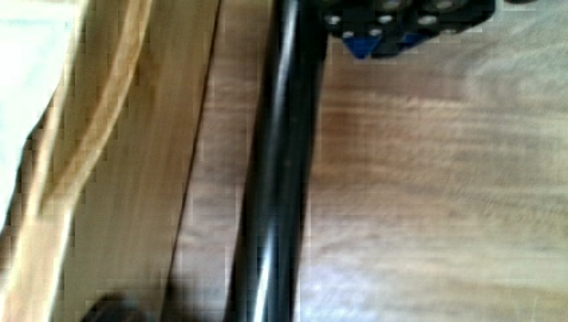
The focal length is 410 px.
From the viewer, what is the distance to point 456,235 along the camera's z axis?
193 millimetres

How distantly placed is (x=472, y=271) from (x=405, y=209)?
1.57 inches

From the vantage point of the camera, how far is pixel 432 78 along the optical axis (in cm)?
21.0

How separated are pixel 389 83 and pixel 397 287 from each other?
9.9 centimetres

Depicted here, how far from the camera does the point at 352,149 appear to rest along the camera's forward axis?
20.4cm

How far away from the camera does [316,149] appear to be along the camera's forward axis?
0.204m

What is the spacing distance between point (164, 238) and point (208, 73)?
87 millimetres

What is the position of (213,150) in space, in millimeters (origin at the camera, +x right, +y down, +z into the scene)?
(-39, -3, 207)

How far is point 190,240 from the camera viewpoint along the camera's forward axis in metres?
0.198

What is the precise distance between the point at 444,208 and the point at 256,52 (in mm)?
122

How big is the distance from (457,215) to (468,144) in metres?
0.035

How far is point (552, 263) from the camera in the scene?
0.188m

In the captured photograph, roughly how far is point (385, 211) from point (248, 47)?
109 mm

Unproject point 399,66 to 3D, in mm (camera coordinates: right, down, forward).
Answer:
(56, -46, 212)

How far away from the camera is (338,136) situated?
0.674ft

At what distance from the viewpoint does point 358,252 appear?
19.3cm

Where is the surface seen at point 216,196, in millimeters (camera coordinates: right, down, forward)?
(-36, 20, 202)

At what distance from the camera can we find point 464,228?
0.193 meters
